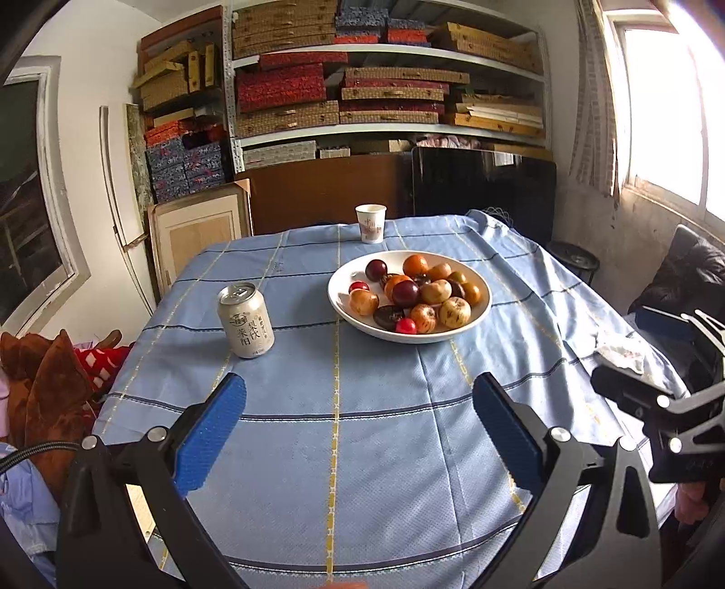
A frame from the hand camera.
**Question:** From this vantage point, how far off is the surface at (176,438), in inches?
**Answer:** Depth: 2.4in.

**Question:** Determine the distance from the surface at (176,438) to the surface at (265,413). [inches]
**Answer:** Approximately 9.5in.

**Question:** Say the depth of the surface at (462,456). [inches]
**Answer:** Approximately 8.7in.

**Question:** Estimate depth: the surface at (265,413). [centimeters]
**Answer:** Around 28.2cm.

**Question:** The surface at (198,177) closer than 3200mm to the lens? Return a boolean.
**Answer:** True

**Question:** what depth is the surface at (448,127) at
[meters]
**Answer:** I'd say 1.271m.

